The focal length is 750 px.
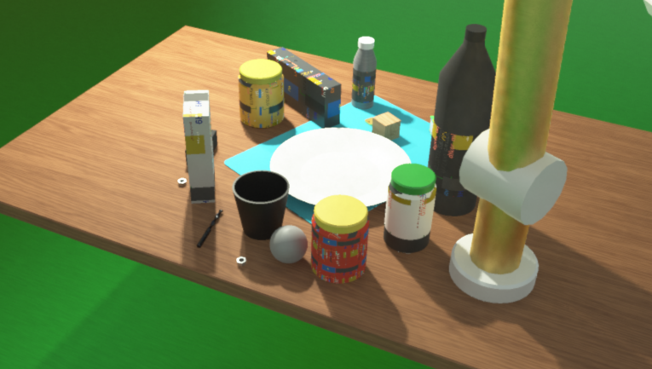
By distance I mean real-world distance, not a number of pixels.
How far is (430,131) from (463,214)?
0.826 feet

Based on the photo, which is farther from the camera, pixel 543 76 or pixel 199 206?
pixel 199 206

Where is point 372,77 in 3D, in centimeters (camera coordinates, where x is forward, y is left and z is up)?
(146.7, -9.2, 20.8)

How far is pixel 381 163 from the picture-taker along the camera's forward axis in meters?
1.33

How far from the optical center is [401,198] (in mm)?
1089

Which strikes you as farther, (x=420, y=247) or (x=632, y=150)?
(x=632, y=150)

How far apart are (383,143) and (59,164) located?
1.899ft

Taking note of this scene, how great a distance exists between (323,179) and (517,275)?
0.39 m

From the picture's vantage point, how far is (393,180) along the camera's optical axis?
1.09 metres

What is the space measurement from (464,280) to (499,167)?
0.19 m

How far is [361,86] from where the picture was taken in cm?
147.1

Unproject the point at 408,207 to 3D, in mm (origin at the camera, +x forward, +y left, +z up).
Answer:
(1093, -121, -34)

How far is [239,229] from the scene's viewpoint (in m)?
1.19

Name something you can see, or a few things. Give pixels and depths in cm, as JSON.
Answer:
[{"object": "block", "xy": [386, 126], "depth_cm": 138.2}, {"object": "cup", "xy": [264, 213], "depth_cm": 112.5}, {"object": "jar", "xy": [409, 208], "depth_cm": 109.4}]

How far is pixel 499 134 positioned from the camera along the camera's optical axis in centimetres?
94.4

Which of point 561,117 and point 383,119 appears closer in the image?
point 383,119

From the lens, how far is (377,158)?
1.34 metres

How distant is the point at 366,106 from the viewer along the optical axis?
1499mm
